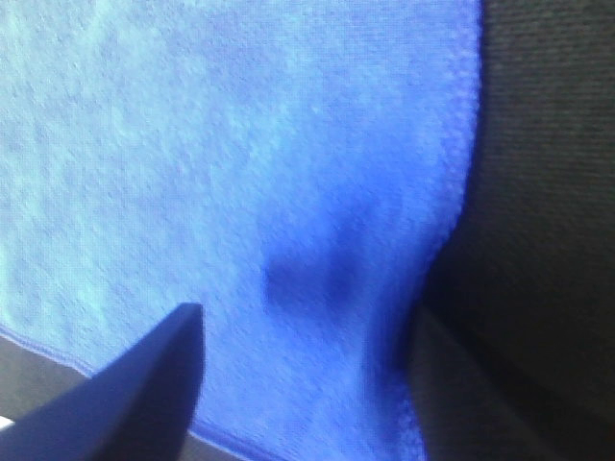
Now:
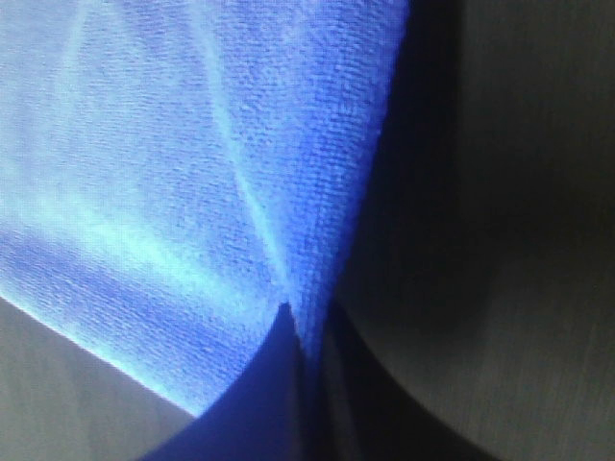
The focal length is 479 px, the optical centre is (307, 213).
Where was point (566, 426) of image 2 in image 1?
out of view
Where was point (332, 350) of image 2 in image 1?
on the gripper
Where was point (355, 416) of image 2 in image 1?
on the gripper
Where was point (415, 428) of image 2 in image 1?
on the gripper
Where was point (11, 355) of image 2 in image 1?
out of view
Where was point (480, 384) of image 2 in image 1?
out of view
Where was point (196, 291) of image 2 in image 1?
out of view
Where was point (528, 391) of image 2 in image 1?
out of view
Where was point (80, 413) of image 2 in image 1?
out of view
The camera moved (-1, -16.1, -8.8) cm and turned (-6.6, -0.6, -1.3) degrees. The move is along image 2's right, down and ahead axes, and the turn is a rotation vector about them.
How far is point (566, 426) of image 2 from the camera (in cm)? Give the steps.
In image 1: out of view, so can't triangulate
Estimated depth ≈ 13.2 cm
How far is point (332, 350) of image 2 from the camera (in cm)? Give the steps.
In image 1: it moves with the camera, so can't triangulate
Estimated depth ≈ 9.2 cm
